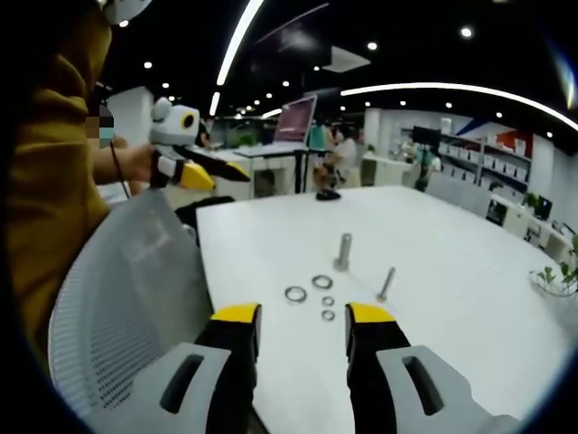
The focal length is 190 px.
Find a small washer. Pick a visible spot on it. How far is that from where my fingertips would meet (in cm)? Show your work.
Where the fingertips would meet: pixel (301, 307), depth ≈ 12.5 cm
Small washer: pixel (295, 294), depth ≈ 27.3 cm
Forward = object depth − fingertip depth = 27.3 − 12.5 = 14.8 cm
Right of the fingertips ≈ -0.4 cm
Down from the fingertips ≈ 4.9 cm
Total distance = √(forward² + right² + down²) = √(14.8² + (-0.4)² + 4.9²) = 15.6 cm
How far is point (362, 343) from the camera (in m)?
0.067
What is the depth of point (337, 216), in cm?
56.1
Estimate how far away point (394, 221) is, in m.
0.553
